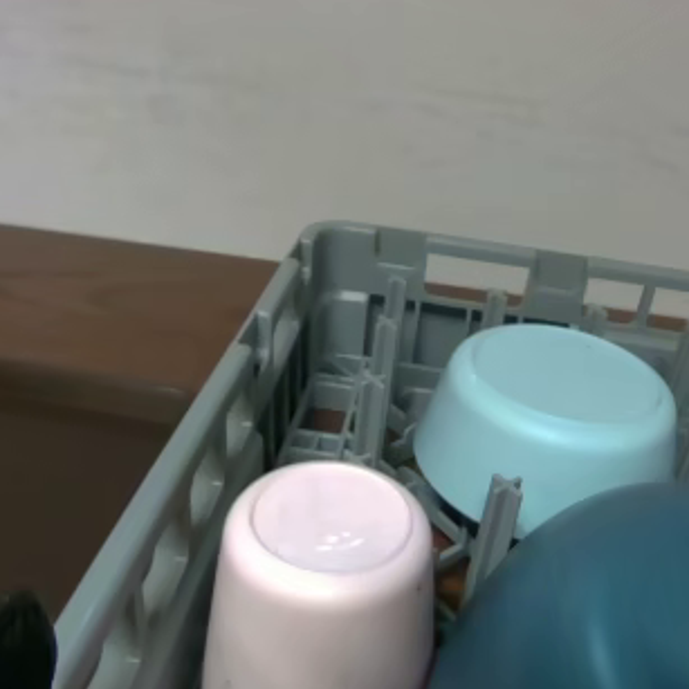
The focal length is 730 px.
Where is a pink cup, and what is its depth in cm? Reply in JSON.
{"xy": [322, 616], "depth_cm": 18.0}
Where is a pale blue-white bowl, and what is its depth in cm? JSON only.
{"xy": [550, 414], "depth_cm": 28.2}
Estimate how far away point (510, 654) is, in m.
0.181
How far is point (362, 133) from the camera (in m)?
0.567
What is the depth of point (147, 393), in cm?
40.9
